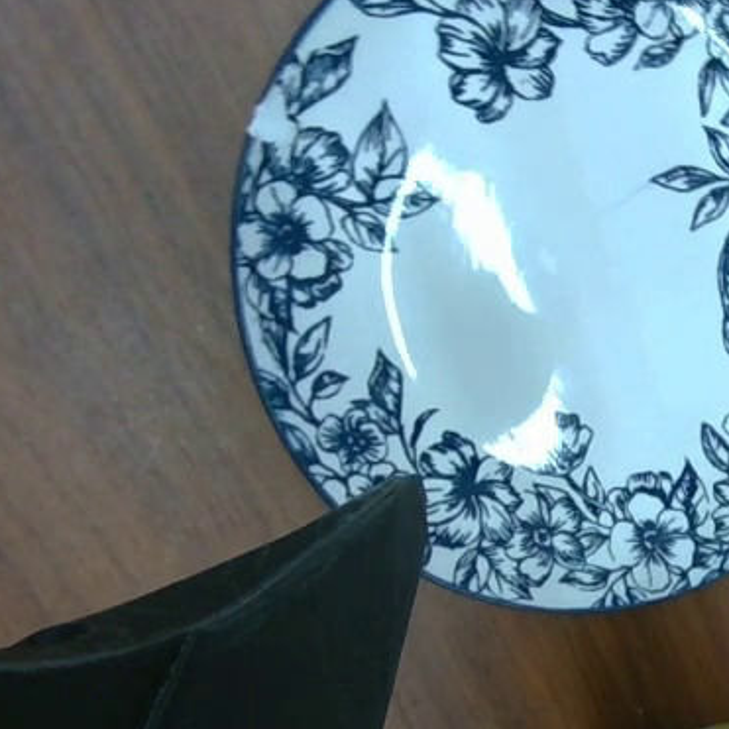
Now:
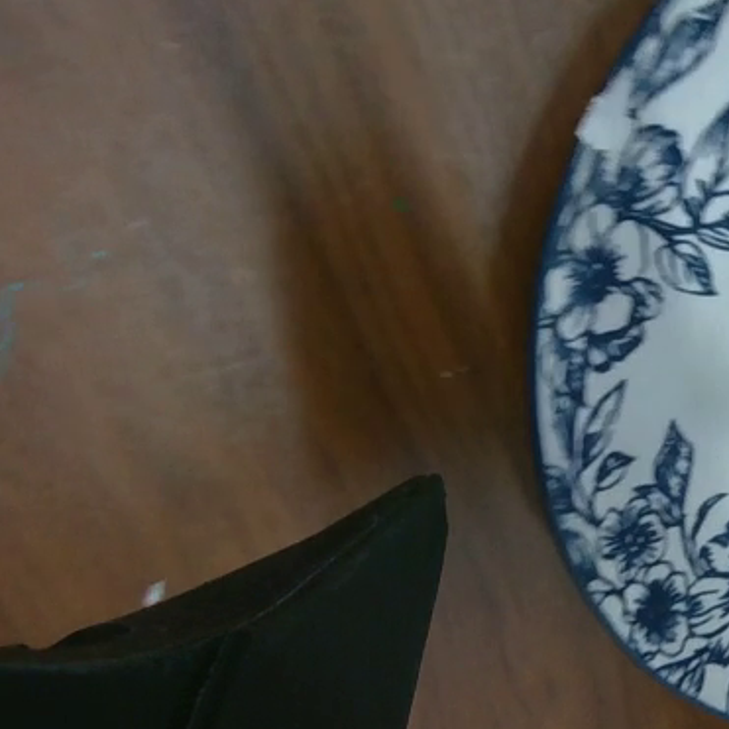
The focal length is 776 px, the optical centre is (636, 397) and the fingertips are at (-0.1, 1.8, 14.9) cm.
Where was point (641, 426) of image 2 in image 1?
[351, 353]
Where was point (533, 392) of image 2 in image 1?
[240, 312]
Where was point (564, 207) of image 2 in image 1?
[246, 180]
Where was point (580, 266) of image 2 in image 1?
[270, 225]
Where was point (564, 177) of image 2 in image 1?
[243, 160]
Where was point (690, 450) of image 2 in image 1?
[399, 374]
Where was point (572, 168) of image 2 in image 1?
[247, 153]
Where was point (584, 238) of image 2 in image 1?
[270, 205]
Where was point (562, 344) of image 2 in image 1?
[265, 282]
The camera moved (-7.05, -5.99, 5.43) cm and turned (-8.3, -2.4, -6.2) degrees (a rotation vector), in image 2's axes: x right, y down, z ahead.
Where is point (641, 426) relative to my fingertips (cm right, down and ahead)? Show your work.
Match in image 1: (351, 353)
Lens distortion: small
With the camera's turn undone = (351, 353) rotated by (8.3, 2.4, 6.2) degrees = (394, 211)
Shift in x = 394 − 641 = -247 px
Pixels from centre = 394 − 636 = -242 px
Depth = (focal length × move right − pixels from centre × move ahead) ÷ shift = (776 × (-7.05) − (-242) × 5.43) ÷ (-247) = (-5470.8 − (-1314.06)) ÷ (-247) = -4156.74 ÷ (-247) = 16.8 cm
Right of the camera = (x − centre x) × depth ÷ focal length = (641 − 636) × 16.8 ÷ 776 = 0.1 cm
Down from the camera = (y − centre y) × depth ÷ focal length = (426 − 397) × 16.8 ÷ 776 = 0.6 cm
From the fingertips = (right, down, depth) − fingertips = (0.1, 0.6, 16.8) − (-0.1, 1.8, 14.9) = (0.2, -1.2, 1.9) cm
If I closed now, would that point be between the fingertips? no
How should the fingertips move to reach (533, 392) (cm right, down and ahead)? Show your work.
Match in image 1: (240, 312)
Lens distortion: small
With the camera's turn undone = (240, 312) rotated by (8.3, 2.4, 6.2) degrees = (286, 157)
Shift in x = 286 − 533 = -247 px
Pixels from centre = 286 − 636 = -350 px
Depth = (focal length × move right − pixels from centre × move ahead) ÷ shift = (776 × (-7.05) − (-350) × 5.43) ÷ (-247) = (-5470.8 − (-1900.5)) ÷ (-247) = -3570.3 ÷ (-247) = 14.5 cm
Right of the camera = (x − centre x) × depth ÷ focal length = (533 − 636) × 14.5 ÷ 776 = -1.9 cm
Down from the camera = (y − centre y) × depth ÷ focal length = (392 − 397) × 14.5 ÷ 776 = -0.1 cm
From the fingertips = (right, down, depth) − fingertips = (-1.9, -0.1, 14.5) − (-0.1, 1.8, 14.9) = (-1.8, -1.9, -0.4) cm
If I closed now, would that point be between the fingertips? maybe
